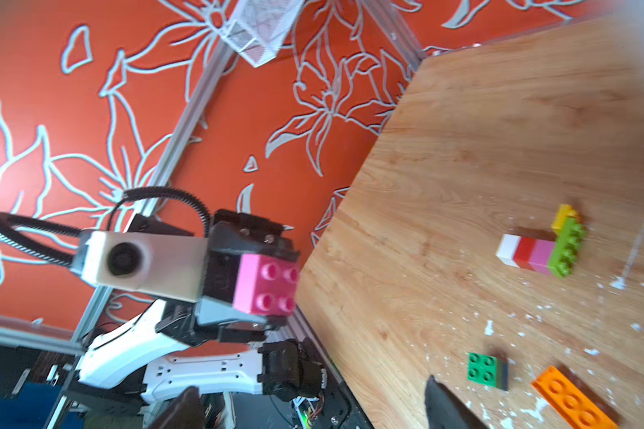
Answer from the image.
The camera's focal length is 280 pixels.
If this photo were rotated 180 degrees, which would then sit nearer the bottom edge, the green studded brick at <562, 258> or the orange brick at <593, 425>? The green studded brick.
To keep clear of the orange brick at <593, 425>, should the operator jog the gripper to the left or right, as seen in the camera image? Left.
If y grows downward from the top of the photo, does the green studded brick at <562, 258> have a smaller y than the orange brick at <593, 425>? Yes.
